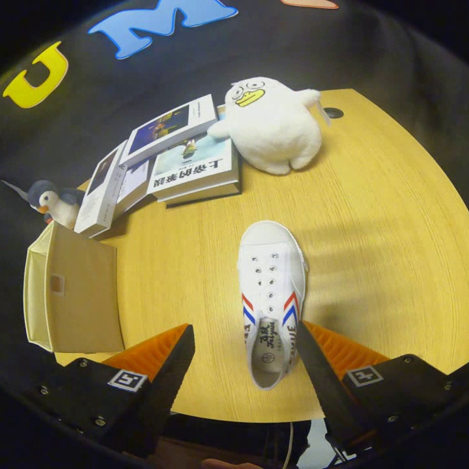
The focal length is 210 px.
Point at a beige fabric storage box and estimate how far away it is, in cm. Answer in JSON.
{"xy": [72, 293], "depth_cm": 27.3}
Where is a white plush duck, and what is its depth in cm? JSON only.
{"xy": [271, 124], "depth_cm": 26.1}
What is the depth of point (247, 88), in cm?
25.4
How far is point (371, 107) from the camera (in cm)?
35.1
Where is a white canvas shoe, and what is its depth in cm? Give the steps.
Position in the image: (271, 293)
Edge pixels: (242, 307), (304, 301)
Size in pixels = √((304 - 242)² + (307 - 301)²) = 62 px
True size ≈ 7.4 cm
Depth = focal length × true size / size in pixels = 210 × 7.4 / 62 = 25.1 cm
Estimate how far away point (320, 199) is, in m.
0.317
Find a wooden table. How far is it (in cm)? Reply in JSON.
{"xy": [395, 260], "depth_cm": 25.1}
